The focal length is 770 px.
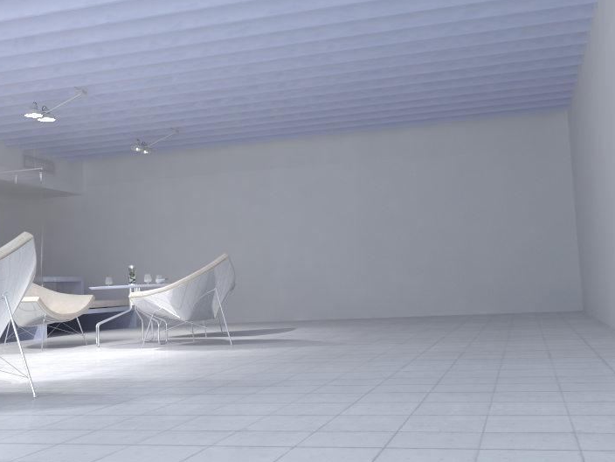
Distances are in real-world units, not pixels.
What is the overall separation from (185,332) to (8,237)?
2.37 m

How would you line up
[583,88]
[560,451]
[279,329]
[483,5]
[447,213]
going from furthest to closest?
[447,213] > [279,329] > [583,88] > [483,5] > [560,451]

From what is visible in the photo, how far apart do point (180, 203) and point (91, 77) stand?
13.6 ft

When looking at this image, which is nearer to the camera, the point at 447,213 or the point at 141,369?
the point at 141,369

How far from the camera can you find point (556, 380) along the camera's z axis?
331 cm

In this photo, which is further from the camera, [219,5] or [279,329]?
[279,329]

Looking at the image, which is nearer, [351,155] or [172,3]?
[172,3]

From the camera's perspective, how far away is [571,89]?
8469 millimetres

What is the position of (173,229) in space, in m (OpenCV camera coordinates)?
(-1.96, -0.02, 11.28)

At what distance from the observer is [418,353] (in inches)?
190

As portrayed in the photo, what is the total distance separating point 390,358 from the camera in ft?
15.1

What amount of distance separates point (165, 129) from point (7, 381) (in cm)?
589

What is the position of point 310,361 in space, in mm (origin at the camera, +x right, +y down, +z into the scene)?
(18, 777, 4626)

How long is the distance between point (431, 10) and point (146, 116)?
13.6ft

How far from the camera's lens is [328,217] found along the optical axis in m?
10.7

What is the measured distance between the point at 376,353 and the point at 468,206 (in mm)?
5586

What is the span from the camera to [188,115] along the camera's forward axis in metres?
8.91

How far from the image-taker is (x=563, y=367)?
3.77 meters

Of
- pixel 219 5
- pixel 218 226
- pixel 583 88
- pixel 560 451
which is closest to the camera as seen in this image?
pixel 560 451

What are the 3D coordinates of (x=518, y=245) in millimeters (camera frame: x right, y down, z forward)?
(2704, 184, 9974)

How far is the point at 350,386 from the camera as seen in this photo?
11.2ft

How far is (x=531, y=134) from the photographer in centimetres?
1001

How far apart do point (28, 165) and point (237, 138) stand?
9.31 ft
